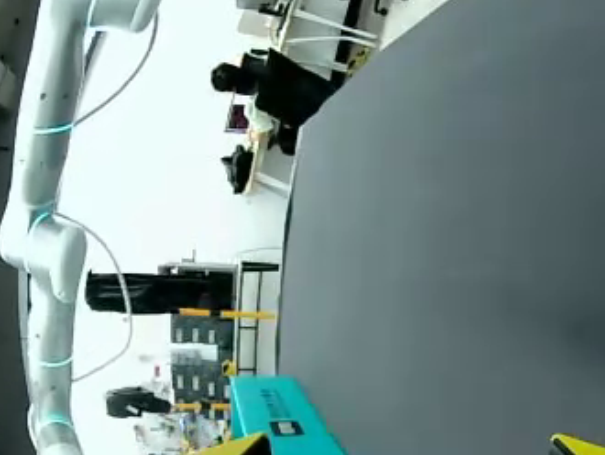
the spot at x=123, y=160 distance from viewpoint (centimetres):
313
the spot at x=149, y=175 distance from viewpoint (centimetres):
317
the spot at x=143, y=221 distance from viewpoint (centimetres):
315
